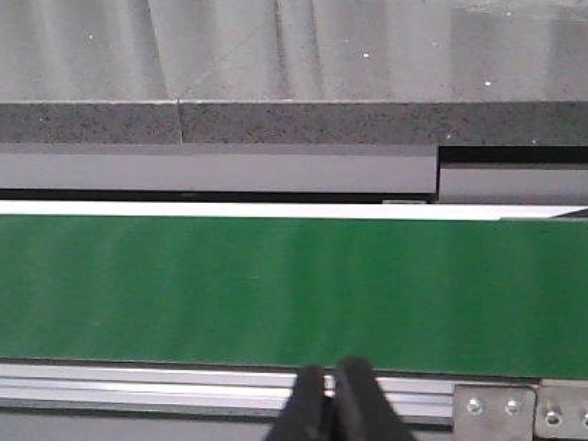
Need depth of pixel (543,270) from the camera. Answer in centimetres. 35.7cm
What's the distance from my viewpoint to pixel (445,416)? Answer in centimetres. 29.8cm
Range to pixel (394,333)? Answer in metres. 0.319m
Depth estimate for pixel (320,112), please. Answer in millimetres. 569mm
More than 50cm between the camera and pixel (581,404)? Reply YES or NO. NO
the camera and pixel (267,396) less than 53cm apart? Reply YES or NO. YES
